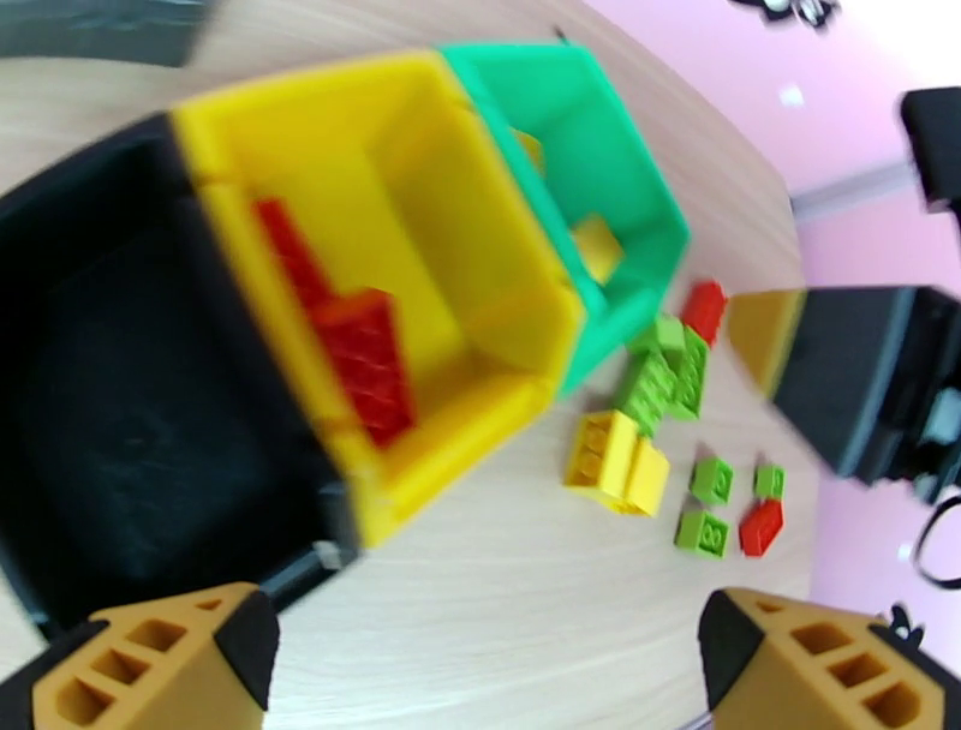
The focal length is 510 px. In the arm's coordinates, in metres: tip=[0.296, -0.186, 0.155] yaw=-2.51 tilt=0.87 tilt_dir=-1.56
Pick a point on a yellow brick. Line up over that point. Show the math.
Yellow brick: pixel (652, 467)
Where the gripper would land: (334, 548)
Offset right in the image: about 0.203 m
Offset up in the image: about 0.031 m
Image right, in the arm's axes = (cos(yaw), sin(yaw)) = (cos(-2.51), sin(-2.51)) = (-0.807, -0.590)
Image up, in the arm's axes = (-sin(yaw), cos(yaw)) = (0.590, -0.807)
Move = offset right * image right + offset up * image up = 0.203 * (-0.807, -0.590) + 0.031 * (0.590, -0.807) = (-0.146, -0.145) m
New position = tip + move = (0.296, -0.186) + (-0.146, -0.145) = (0.150, -0.331) m
Distance to move = sqrt((-0.146)^2 + (-0.145)^2) = 0.206 m
Lined up before the move (within 0.02 m)? 0.206 >= 0.02, so no
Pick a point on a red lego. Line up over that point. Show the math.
Red lego: pixel (702, 315)
Where the gripper would land: (334, 548)
Offset right in the image: about 0.298 m
Offset up in the image: about 0.151 m
Image right, in the arm's axes = (cos(yaw), sin(yaw)) = (cos(-2.51), sin(-2.51)) = (-0.807, -0.590)
Image up, in the arm's axes = (-sin(yaw), cos(yaw)) = (0.590, -0.807)
Move = offset right * image right + offset up * image up = 0.298 * (-0.807, -0.590) + 0.151 * (0.590, -0.807) = (-0.151, -0.298) m
New position = tip + move = (0.296, -0.186) + (-0.151, -0.298) = (0.145, -0.484) m
Distance to move = sqrt((-0.151)^2 + (-0.298)^2) = 0.334 m
Lined up before the move (within 0.02 m)? 0.334 >= 0.02, so no
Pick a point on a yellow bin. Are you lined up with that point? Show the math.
Yellow bin: pixel (378, 155)
Where the gripper would land: (334, 548)
Offset right in the image: about 0.020 m
Offset up in the image: about 0.188 m
Image right, in the arm's axes = (cos(yaw), sin(yaw)) = (cos(-2.51), sin(-2.51)) = (-0.807, -0.590)
Image up, in the arm's axes = (-sin(yaw), cos(yaw)) = (0.590, -0.807)
Move = offset right * image right + offset up * image up = 0.020 * (-0.807, -0.590) + 0.188 * (0.590, -0.807) = (0.095, -0.164) m
New position = tip + move = (0.296, -0.186) + (0.095, -0.164) = (0.391, -0.350) m
Distance to move = sqrt(0.095^2 + (-0.164)^2) = 0.190 m
Lined up (within 0.02 m)? 0.190 >= 0.02, so no
